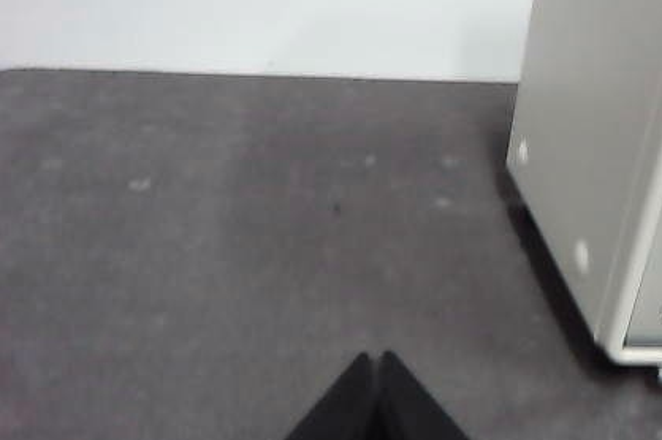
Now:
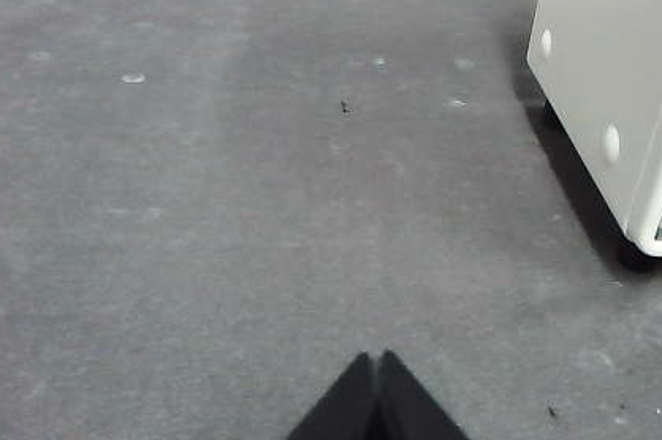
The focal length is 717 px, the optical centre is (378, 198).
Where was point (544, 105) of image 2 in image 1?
[523, 206]
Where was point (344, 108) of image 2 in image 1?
[337, 210]
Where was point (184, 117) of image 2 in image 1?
[187, 223]
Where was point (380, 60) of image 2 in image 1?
[371, 160]
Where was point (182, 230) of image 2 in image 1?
[186, 339]
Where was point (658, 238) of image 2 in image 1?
[625, 347]
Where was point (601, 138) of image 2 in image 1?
[572, 251]
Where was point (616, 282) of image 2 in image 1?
[592, 384]
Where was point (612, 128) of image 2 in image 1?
[581, 244]
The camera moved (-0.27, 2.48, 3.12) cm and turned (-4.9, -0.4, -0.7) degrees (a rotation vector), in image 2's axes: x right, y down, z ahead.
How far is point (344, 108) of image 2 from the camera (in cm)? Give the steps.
In image 1: (337, 210)
Lens distortion: small
Corrected for the turn = (337, 210) rotated by (4.9, 0.4, 0.7) degrees = (342, 148)
Parallax in y = 148 - 108 = 40 px
Pixels from centre = 148 - 198 = -50 px
Depth = (focal length · move down - pixels from centre · move ahead) / parallax = (717 · 2.48 - (-50) · 3.12) / 40 = (1778.16 - (-156)) / 40 = 1934.16 / 40 = 48.4 cm
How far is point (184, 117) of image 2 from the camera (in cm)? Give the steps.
In image 1: (187, 223)
Lens distortion: small
Corrected for the turn = (187, 223) rotated by (4.9, 0.4, 0.7) degrees = (192, 159)
Parallax in y = 159 - 117 = 42 px
Pixels from centre = 159 - 198 = -39 px
Depth = (focal length · move down - pixels from centre · move ahead) / parallax = (717 · 2.48 - (-39) · 3.12) / 42 = (1778.16 - (-121.68)) / 42 = 1899.84 / 42 = 45.2 cm
